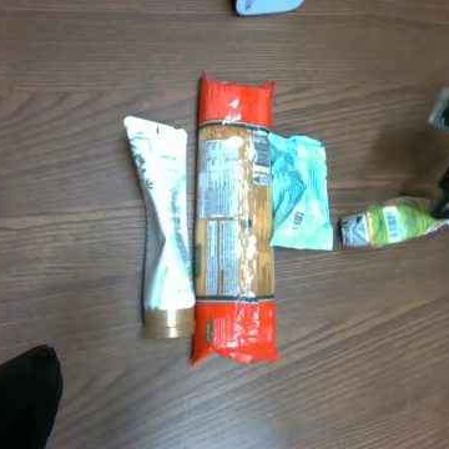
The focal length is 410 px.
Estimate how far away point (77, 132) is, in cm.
41.2
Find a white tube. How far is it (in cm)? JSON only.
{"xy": [159, 142], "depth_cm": 39.9}
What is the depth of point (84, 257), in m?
0.40
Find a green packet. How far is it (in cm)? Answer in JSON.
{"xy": [397, 220], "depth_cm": 44.3}
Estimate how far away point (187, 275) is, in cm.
38.4
